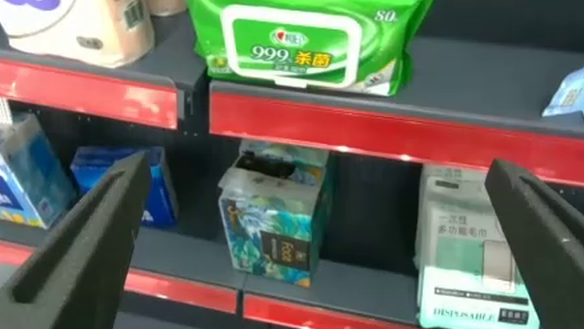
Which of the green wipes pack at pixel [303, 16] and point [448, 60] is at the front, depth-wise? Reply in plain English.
It's the green wipes pack at pixel [303, 16].
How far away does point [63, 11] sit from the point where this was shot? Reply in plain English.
Roughly 399 millimetres from the viewpoint.
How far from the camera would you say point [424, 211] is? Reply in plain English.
It's roughly 696 millimetres from the lens.
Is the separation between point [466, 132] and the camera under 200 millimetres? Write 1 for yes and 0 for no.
0
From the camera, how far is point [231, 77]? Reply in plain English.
About 422 millimetres from the camera.
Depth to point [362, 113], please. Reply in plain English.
Somewhere near 401 millimetres.
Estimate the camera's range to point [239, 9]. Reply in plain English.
It's about 361 millimetres away.
